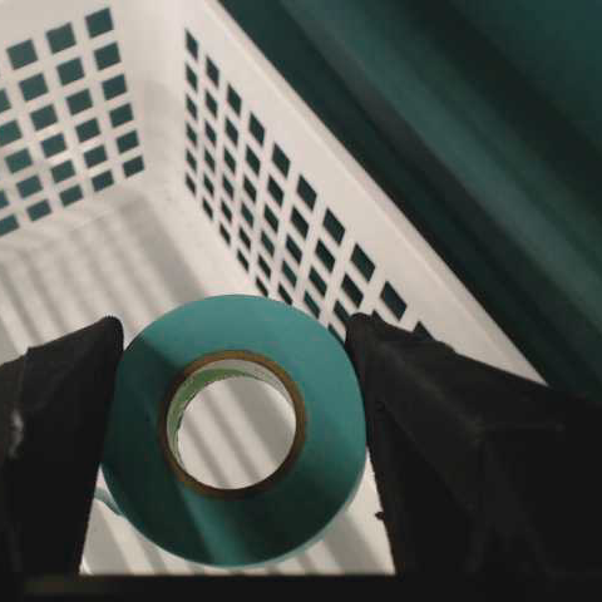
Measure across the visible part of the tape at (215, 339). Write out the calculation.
Physical span ~ 4.5 cm
Edge pixels: (111, 410), (365, 452)
Apparent span = sqrt((365 - 111)**2 + (452 - 410)**2) = 257 px
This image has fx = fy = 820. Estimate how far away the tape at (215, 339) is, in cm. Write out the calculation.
Depth = focal length * physical span / apparent span = 820 * 4.5 / 257 = 14.4 cm
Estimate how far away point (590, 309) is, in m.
0.31
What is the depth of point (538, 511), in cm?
8.1
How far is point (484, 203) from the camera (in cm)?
34.7
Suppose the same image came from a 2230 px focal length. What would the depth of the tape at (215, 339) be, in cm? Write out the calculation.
Depth = focal length * physical span / apparent span = 2230 * 4.5 / 257 = 39.0 cm
